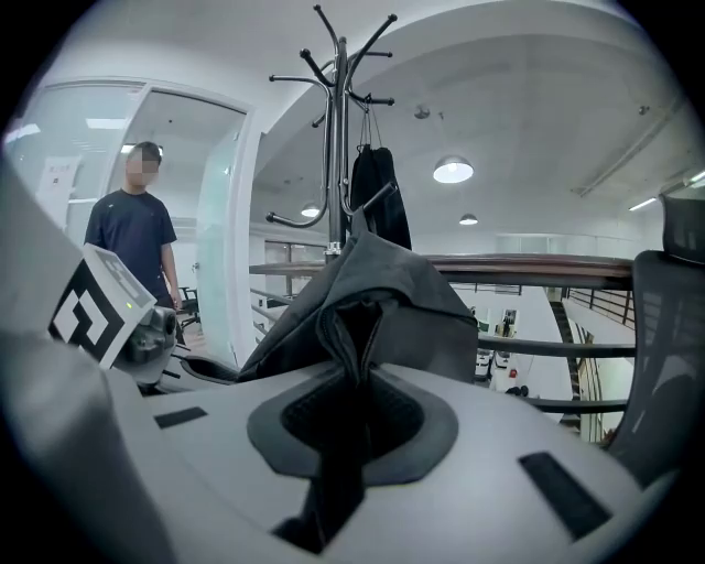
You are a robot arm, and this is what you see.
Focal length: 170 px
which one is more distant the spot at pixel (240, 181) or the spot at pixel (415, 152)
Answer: Looking at the spot at pixel (240, 181) and the spot at pixel (415, 152), the one further back is the spot at pixel (415, 152).
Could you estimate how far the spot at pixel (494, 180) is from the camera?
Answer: The scene depth at the spot at pixel (494, 180) is 2.79 m.
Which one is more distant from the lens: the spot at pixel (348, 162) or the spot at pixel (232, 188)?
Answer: In terms of distance to the camera, between the spot at pixel (348, 162) and the spot at pixel (232, 188) the larger belongs to the spot at pixel (232, 188).
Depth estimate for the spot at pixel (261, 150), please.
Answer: The spot at pixel (261, 150) is at a depth of 1.21 m.
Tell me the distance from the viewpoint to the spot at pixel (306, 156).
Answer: From the viewpoint of this photo, the spot at pixel (306, 156) is 2.63 m away.
